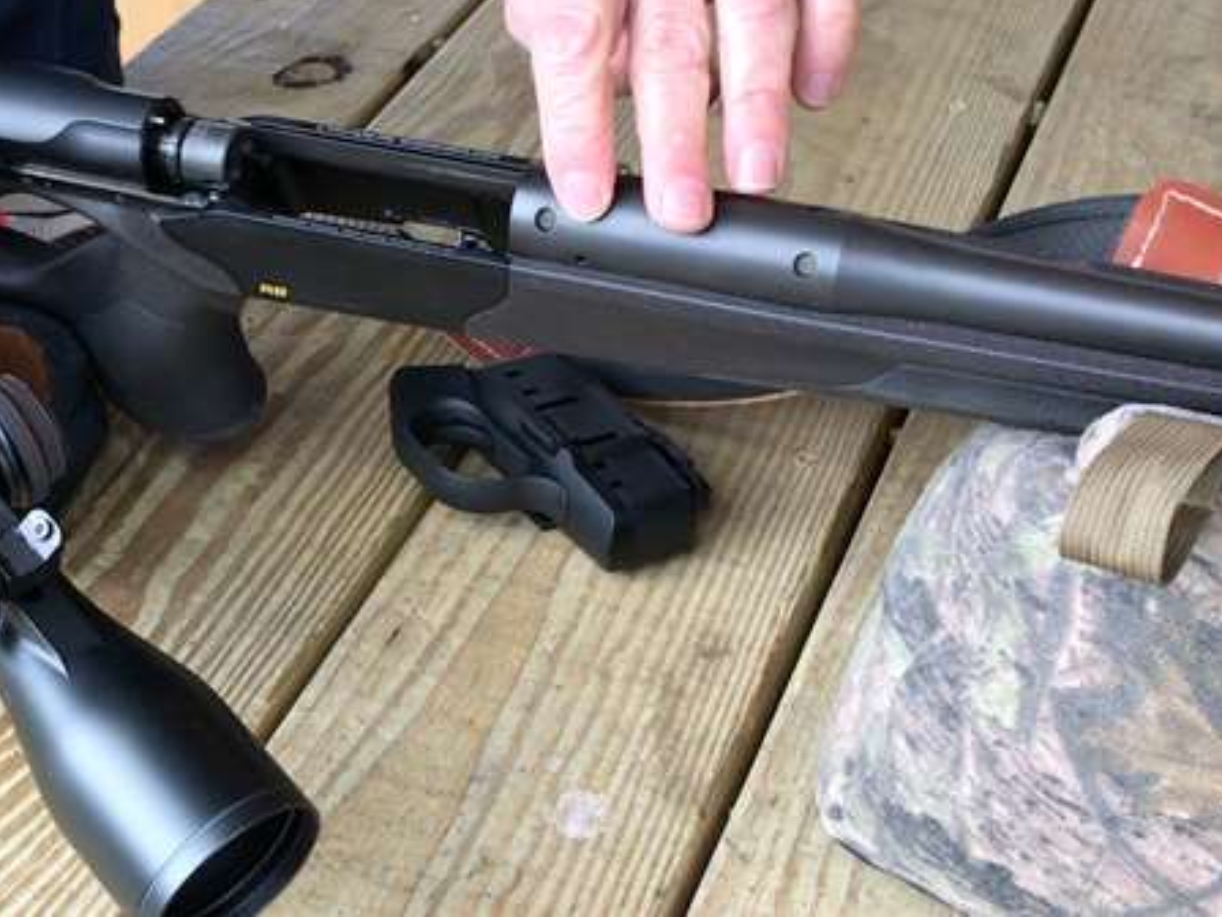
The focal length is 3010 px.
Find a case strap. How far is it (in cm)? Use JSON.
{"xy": [1149, 498], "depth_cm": 77.5}
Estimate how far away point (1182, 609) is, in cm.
78.9
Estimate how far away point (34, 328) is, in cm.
100.1
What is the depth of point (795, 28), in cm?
95.9
